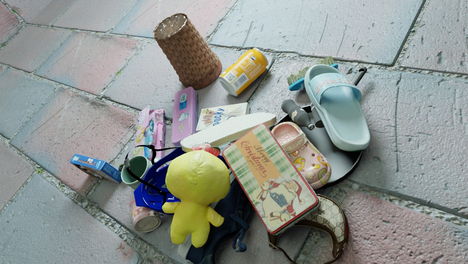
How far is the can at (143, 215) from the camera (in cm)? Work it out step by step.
Opposite edges: (134, 198), (134, 227)
Actual span parallel to the image plane ~ 7.5 cm
Apparent span = 227 - 198 = 29 px
Focal length ~ 340 px
Distance = focal length * actual span / apparent span = 340 * 7.5 / 29 = 87.9 cm
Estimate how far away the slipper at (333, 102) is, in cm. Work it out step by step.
Opposite edges: (325, 64), (347, 151)
Actual span parallel to the image plane ~ 19.6 cm
Apparent span = sqrt((347 - 325)**2 + (151 - 64)**2) = 90 px
Distance = focal length * actual span / apparent span = 340 * 19.6 / 90 = 74.0 cm
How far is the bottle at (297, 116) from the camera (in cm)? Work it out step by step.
Opposite edges: (282, 102), (313, 128)
Actual span parallel to the image plane ~ 9.8 cm
Apparent span = sqrt((313 - 282)**2 + (128 - 102)**2) = 40 px
Distance = focal length * actual span / apparent span = 340 * 9.8 / 40 = 83.3 cm
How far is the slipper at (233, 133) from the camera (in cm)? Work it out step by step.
Opposite edges: (182, 148), (274, 114)
Actual span parallel to the image plane ~ 23.9 cm
Apparent span = sqrt((274 - 182)**2 + (148 - 114)**2) = 98 px
Distance = focal length * actual span / apparent span = 340 * 23.9 / 98 = 82.9 cm
